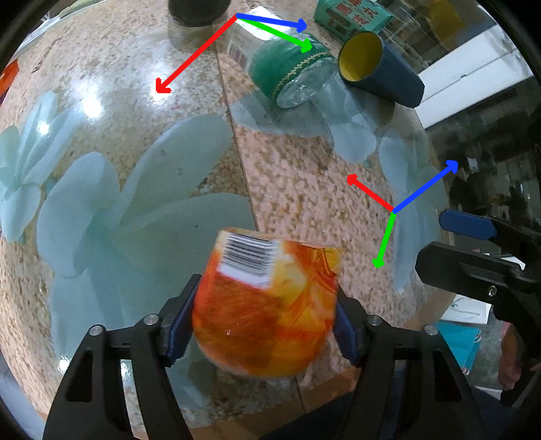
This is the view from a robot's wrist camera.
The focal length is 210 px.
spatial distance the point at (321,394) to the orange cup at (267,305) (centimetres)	15.4
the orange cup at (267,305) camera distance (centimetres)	6.3
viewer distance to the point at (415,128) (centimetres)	23.5
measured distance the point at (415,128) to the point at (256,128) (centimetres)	26.7
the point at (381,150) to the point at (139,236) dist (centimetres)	23.6
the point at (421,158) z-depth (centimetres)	22.6
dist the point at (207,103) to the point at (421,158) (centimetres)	28.5
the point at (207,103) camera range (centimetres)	13.5
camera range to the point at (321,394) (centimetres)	13.6
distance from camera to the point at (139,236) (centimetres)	11.2
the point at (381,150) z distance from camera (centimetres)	19.1
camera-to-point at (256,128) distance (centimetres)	14.6
